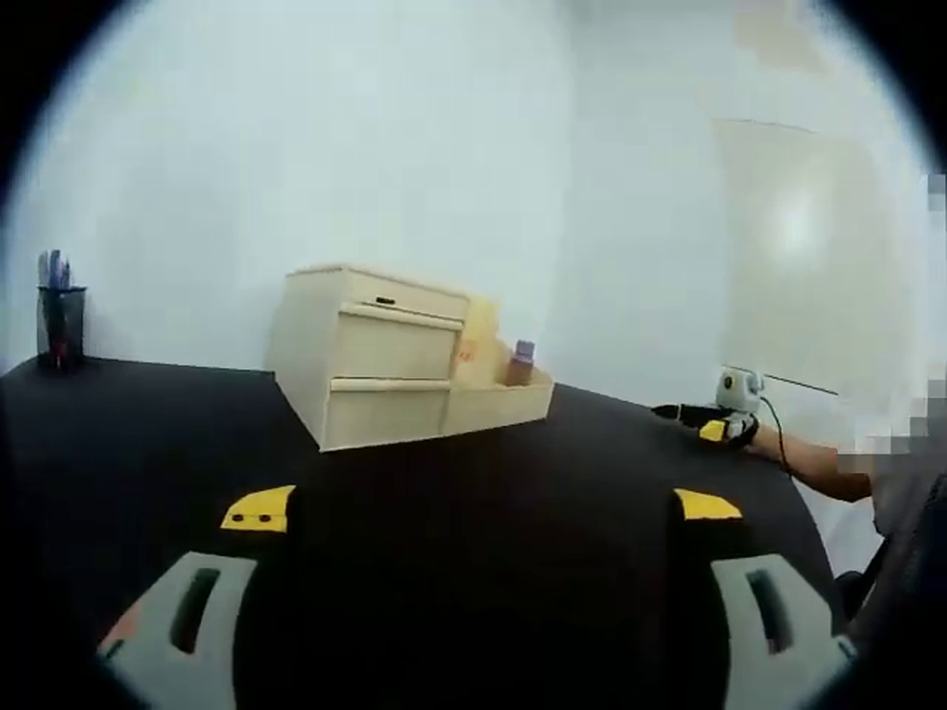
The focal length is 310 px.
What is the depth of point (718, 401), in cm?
41.0
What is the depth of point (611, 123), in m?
0.762
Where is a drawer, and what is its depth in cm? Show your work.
Pixel: (382, 343)
Endpoints: (394, 377), (397, 310)
Size in the image = √((397 - 394)² + (377 - 310)²) = 67 px
True size ≈ 5.7 cm
Depth = focal length × true size / size in the image = 310 × 5.7 / 67 = 26.4 cm
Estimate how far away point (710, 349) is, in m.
0.626
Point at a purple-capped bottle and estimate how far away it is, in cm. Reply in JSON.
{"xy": [521, 363], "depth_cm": 45.1}
